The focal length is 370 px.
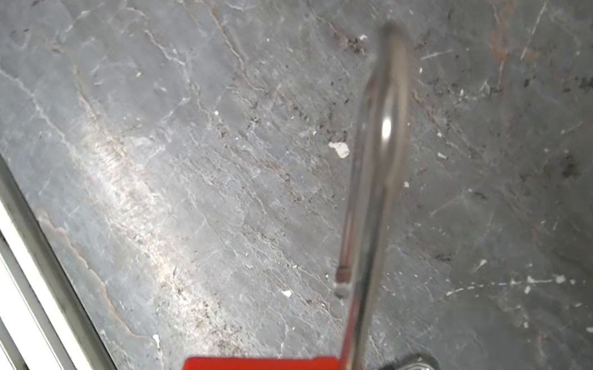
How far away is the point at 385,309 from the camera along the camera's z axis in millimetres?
235

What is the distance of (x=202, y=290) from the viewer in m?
0.231

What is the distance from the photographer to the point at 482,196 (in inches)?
9.32

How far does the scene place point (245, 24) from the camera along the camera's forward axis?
0.764ft

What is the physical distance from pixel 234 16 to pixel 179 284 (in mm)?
158

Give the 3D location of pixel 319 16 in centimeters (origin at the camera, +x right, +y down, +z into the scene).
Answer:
(1.2, -9.1, 23.4)

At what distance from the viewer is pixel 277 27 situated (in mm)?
233

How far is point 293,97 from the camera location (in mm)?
233

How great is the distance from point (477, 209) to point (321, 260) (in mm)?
100

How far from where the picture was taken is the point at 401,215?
0.235 metres

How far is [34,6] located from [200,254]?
17.3 centimetres

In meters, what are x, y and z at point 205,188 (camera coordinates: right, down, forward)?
(-0.058, 0.003, 0.232)

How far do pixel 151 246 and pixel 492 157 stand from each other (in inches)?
8.50

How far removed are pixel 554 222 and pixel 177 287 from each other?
237 millimetres

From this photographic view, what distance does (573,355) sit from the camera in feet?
0.782

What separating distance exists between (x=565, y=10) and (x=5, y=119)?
340mm

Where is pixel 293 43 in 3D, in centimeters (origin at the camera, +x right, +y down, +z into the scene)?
(-0.3, -7.7, 23.4)

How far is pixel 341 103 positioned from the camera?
0.234 metres
